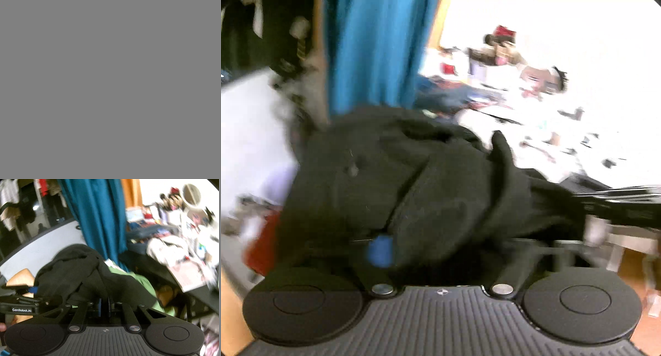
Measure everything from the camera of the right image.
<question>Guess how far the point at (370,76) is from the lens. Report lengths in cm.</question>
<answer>The camera is 42.7 cm from the point at (370,76).</answer>
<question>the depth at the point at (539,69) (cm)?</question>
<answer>The depth is 68.0 cm.</answer>
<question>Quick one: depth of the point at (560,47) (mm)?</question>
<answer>586 mm from the camera.</answer>
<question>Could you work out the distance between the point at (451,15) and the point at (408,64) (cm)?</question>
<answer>That's roughly 45.0 cm.</answer>
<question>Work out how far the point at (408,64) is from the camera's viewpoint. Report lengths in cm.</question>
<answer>The depth is 48.8 cm.</answer>
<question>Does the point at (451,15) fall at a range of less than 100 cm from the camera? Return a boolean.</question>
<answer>true</answer>
